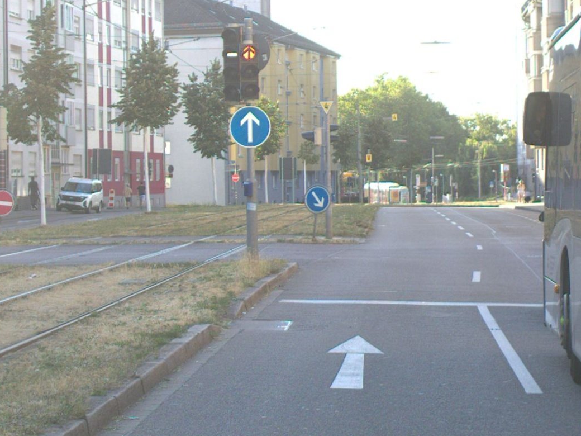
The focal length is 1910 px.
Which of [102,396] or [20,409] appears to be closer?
[20,409]

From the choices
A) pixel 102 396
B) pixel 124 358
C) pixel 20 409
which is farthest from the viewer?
pixel 124 358

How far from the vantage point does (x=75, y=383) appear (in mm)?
12893

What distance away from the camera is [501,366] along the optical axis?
16130mm

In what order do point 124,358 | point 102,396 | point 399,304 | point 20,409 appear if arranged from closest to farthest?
1. point 20,409
2. point 102,396
3. point 124,358
4. point 399,304

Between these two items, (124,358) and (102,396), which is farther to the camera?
(124,358)

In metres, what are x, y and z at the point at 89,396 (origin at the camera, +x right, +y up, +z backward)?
(-1.27, -1.12, -12.10)

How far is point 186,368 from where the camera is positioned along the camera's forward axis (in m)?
15.2

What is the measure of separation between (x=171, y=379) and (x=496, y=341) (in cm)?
518

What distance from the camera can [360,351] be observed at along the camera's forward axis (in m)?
17.2

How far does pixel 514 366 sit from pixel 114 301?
8.53m

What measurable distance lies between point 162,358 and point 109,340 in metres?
2.20

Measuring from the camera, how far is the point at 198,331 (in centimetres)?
1759

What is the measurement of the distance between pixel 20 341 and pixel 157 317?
2.90m

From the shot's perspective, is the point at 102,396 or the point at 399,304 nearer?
the point at 102,396

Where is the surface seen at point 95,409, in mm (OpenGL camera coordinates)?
(-1128, -1098, -11051)

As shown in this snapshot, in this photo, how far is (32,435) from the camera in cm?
1009

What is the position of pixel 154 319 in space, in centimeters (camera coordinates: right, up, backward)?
(-142, -106, -2004)

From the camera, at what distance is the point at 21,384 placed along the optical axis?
1319cm

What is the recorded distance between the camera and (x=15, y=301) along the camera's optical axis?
2353cm

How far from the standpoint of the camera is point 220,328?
18.3 meters

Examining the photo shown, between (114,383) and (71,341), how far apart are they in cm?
472

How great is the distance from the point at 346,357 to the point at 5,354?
2942 millimetres
